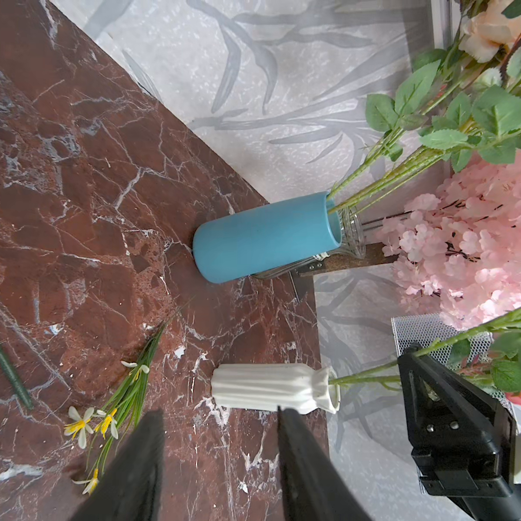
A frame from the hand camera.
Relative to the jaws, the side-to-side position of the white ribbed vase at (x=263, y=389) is 5.6 cm right.
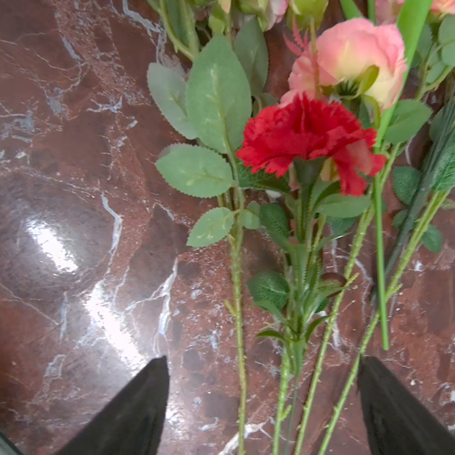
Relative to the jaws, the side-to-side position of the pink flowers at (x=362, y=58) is 5.9 cm right.
